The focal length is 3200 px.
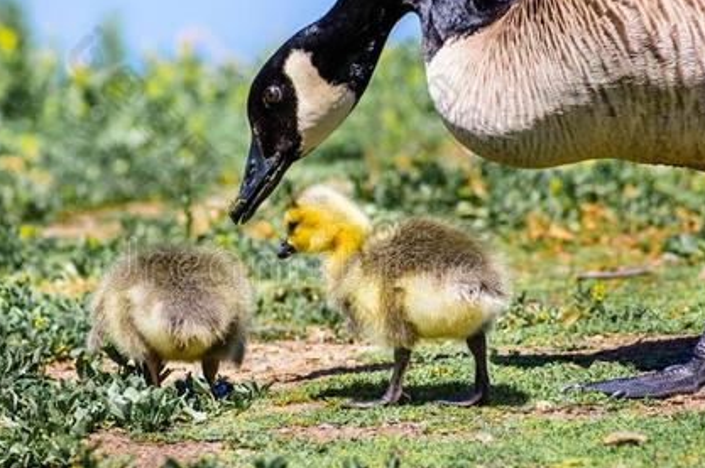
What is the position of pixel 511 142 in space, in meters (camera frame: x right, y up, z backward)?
(0.74, 0.43, -14.95)

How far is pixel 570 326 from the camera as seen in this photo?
17.5 meters

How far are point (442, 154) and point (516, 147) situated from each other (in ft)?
45.1

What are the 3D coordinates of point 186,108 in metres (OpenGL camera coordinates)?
(-1.70, 1.29, -32.86)

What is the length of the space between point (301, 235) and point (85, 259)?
654cm

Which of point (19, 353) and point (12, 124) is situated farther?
point (12, 124)

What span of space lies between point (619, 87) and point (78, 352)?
11.6ft

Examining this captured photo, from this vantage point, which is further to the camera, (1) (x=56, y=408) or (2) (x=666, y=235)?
(2) (x=666, y=235)

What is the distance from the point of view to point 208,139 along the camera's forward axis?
30.9 metres

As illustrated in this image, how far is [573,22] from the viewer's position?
13886 mm

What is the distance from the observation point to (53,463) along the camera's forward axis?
481 inches

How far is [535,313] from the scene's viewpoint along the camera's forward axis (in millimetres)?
18003

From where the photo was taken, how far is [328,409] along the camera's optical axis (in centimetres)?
1380

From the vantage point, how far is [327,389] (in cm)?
1478

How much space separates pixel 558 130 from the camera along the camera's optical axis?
14.5m

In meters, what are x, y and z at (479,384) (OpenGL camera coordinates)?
(0.54, -0.64, -13.62)

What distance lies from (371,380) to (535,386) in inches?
38.7

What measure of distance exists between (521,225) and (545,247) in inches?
28.8

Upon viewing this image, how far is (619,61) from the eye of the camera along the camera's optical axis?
13.6m

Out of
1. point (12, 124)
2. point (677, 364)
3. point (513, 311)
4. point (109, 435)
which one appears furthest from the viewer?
point (12, 124)

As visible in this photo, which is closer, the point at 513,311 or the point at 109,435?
the point at 109,435

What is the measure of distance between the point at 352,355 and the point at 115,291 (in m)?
2.74

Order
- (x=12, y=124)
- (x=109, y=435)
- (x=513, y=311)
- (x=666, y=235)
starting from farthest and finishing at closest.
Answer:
(x=12, y=124)
(x=666, y=235)
(x=513, y=311)
(x=109, y=435)
